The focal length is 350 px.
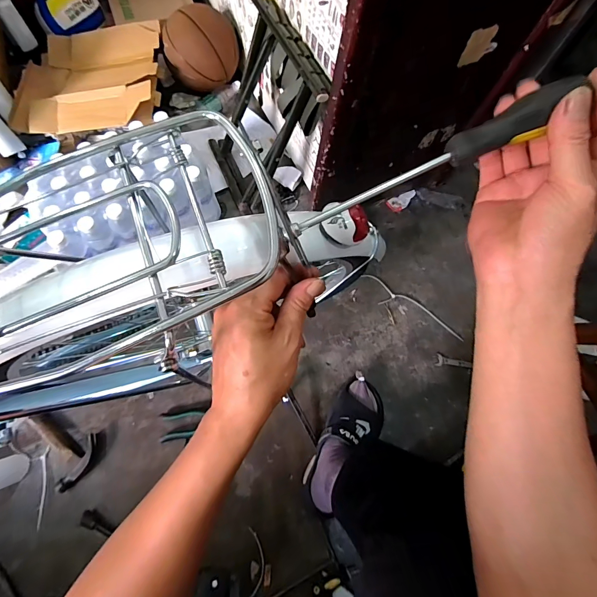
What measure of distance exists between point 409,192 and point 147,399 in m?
0.90

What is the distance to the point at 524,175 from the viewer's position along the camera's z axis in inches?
11.11

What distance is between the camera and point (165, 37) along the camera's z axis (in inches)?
36.09

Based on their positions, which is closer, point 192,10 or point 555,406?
point 555,406

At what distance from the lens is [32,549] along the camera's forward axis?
71.6 cm

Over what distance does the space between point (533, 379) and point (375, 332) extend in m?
0.66

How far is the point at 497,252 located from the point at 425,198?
853 millimetres

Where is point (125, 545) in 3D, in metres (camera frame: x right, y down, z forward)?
(-0.124, 0.173, 0.270)

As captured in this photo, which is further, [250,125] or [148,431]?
[250,125]

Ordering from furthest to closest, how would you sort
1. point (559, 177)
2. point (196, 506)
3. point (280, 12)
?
point (280, 12) → point (196, 506) → point (559, 177)

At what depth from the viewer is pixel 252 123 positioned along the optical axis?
1053 millimetres

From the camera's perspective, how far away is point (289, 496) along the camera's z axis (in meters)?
0.80

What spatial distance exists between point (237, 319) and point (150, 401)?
2.109 feet

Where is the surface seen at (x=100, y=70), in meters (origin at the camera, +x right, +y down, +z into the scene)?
(-0.574, -0.663, 0.917)

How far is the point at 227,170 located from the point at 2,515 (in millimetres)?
928

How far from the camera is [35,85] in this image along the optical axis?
90.7 cm

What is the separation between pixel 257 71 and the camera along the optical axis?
2.542 feet

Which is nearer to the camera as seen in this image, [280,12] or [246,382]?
[246,382]

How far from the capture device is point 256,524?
772mm

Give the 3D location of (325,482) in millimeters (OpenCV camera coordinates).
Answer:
(46, 329, 692)

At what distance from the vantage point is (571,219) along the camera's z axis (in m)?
0.23

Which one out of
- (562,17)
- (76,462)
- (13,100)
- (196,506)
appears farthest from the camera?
(13,100)

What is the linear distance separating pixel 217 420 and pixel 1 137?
3.417ft
